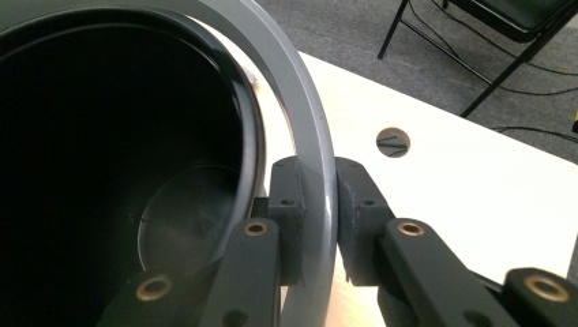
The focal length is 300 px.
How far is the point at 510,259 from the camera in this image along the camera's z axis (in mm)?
369

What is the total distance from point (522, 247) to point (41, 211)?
0.50m

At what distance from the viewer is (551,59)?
1.22 meters

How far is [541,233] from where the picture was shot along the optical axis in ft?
1.23

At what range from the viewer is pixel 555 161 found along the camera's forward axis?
40.8 centimetres

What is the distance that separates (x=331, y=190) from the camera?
91 mm

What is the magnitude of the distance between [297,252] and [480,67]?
1455mm

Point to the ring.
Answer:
[307, 136]

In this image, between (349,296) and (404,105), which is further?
(404,105)

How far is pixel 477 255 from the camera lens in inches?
14.71

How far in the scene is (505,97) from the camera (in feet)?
3.86

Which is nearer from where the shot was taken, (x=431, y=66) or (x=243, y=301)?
(x=243, y=301)

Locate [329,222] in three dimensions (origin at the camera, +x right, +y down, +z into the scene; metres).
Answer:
(0.012, 0.018, 0.088)

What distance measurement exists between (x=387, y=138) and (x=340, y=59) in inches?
37.17

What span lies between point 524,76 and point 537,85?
0.192 feet

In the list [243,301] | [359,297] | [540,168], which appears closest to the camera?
[243,301]

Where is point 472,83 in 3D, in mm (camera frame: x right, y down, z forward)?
(750, -323, 1201)

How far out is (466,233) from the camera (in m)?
0.38
